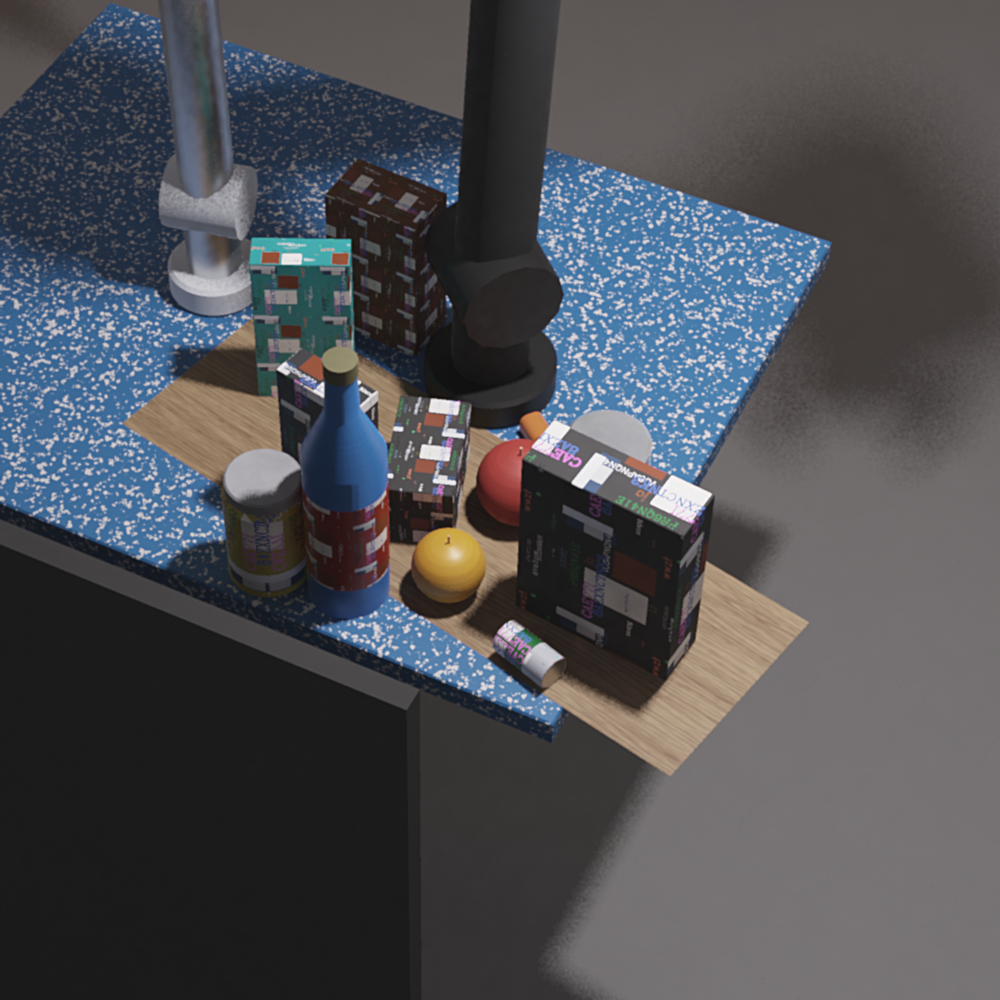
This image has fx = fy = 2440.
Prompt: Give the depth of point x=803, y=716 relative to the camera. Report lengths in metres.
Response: 3.12

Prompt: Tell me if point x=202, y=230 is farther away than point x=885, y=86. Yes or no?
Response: No.

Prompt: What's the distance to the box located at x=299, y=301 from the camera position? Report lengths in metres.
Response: 2.32

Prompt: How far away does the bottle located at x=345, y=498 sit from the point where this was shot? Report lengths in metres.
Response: 2.11

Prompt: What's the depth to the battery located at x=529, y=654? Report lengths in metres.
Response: 2.18

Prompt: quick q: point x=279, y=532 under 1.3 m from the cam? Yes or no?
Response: No.

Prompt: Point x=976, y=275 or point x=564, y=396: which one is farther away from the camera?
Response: point x=976, y=275

